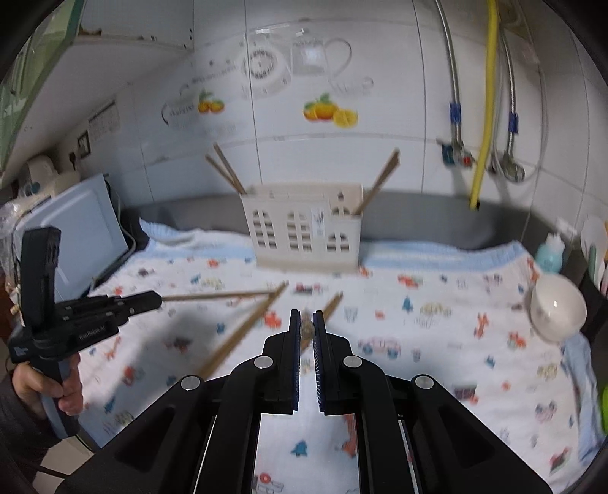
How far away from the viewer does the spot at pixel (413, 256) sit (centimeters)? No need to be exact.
I'd say 43 centimeters.
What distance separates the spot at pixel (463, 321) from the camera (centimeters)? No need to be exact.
Somewhere near 28 centimeters.
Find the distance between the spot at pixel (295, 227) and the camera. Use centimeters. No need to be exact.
Approximately 37 centimeters.
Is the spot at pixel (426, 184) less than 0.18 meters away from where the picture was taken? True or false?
False
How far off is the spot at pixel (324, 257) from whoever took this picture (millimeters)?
It's about 390 millimeters away.
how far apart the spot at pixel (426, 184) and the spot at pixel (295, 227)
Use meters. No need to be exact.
Looks like 0.28 meters.
